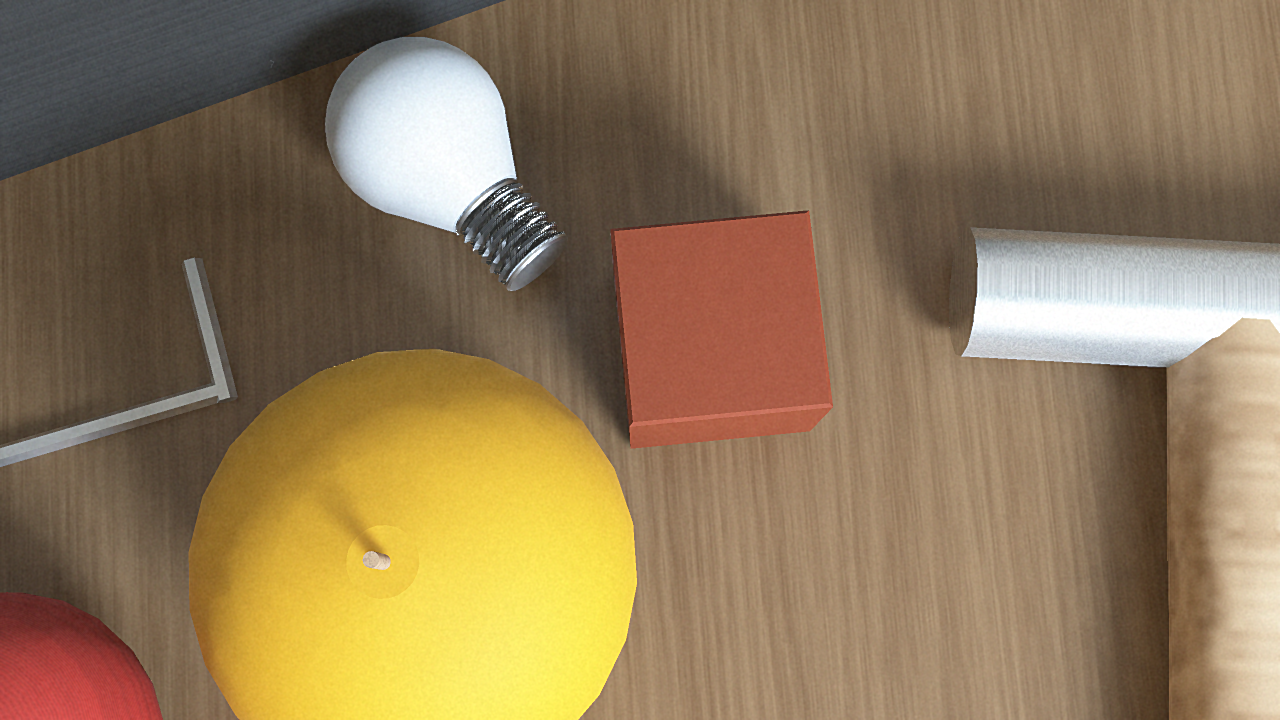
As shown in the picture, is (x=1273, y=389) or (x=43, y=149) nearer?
(x=1273, y=389)

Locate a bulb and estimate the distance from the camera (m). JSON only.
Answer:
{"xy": [438, 152], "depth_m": 0.281}

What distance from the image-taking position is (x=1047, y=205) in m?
0.314

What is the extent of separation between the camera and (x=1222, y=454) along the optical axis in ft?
0.920

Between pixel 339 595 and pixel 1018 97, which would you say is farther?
pixel 1018 97

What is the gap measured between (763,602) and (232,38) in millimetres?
159

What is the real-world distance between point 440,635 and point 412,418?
1.41 inches

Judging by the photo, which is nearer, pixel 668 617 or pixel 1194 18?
pixel 668 617

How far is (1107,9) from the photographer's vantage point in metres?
0.321

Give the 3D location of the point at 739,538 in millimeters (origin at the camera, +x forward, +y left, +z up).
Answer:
(301, -21, -37)

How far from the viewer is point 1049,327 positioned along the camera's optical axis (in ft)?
0.935

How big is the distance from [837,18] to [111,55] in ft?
0.503

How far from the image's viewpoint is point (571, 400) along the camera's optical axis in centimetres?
30.6

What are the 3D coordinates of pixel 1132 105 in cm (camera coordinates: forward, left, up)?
(31.8, -10.9, 5.6)

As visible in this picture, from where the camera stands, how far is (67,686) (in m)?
0.251

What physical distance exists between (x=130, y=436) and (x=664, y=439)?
11.3 cm

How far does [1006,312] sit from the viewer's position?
284 millimetres

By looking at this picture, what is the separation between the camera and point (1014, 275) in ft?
0.931
